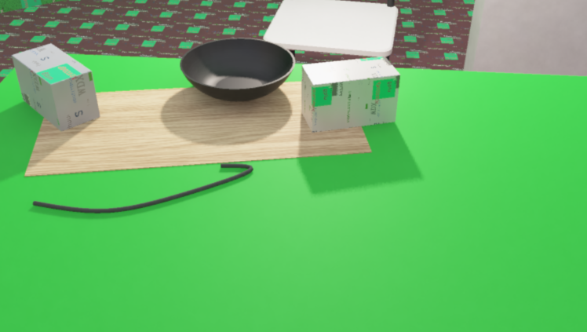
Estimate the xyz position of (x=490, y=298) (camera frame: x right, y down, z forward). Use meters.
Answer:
(0.205, 0.138, 0.698)

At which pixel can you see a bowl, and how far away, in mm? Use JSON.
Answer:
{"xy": [237, 68], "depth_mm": 1107}

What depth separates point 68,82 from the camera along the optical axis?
3.064 feet

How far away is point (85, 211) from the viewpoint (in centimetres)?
80.9

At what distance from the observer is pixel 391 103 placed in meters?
0.967

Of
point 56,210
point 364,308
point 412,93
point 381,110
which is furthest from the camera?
point 412,93

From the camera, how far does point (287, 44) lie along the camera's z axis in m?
2.272

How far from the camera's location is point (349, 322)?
67.0cm

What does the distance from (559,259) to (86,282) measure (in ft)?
1.699

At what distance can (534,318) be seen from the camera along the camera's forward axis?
2.216 feet

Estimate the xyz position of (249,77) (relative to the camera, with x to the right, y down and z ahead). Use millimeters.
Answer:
(-70, -143, 1092)

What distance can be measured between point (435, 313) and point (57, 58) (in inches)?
25.46

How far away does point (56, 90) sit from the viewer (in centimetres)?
92.6

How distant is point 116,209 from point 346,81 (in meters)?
0.351

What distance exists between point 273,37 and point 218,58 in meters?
1.225

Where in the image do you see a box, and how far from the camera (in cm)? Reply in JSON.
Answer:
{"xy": [349, 93], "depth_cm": 94.0}

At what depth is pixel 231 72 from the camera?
1.103 m

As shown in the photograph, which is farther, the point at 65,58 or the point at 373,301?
the point at 65,58

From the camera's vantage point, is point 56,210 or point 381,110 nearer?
point 56,210
